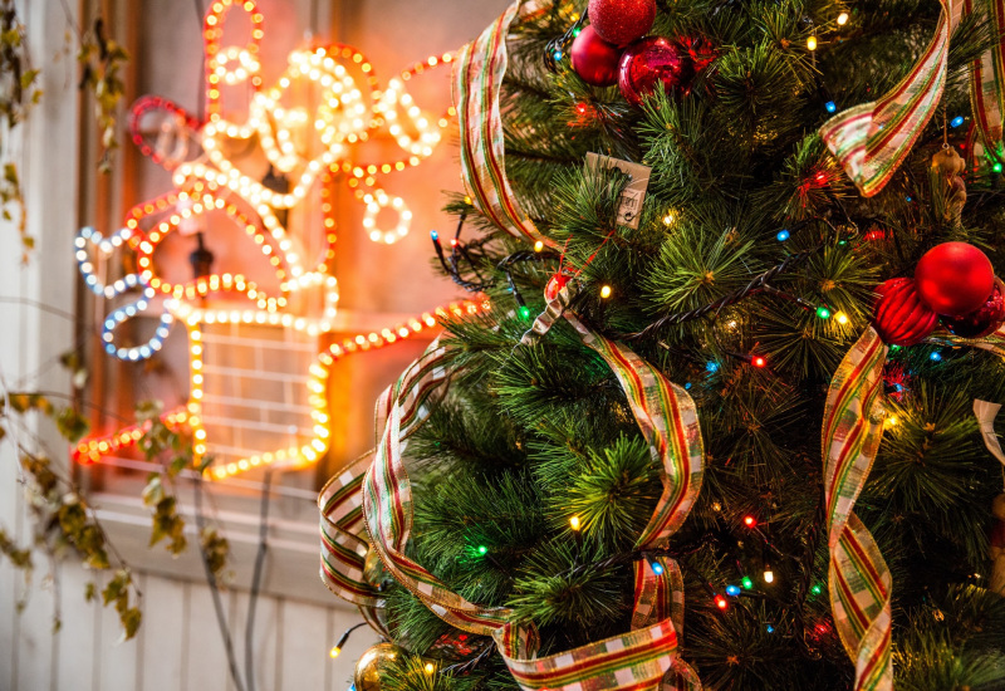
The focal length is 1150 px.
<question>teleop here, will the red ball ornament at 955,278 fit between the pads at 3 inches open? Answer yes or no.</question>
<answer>Yes</answer>
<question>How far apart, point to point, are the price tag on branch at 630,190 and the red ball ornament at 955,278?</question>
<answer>10.4 inches</answer>
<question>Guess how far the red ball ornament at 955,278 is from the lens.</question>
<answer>33.0 inches, roughly.</answer>
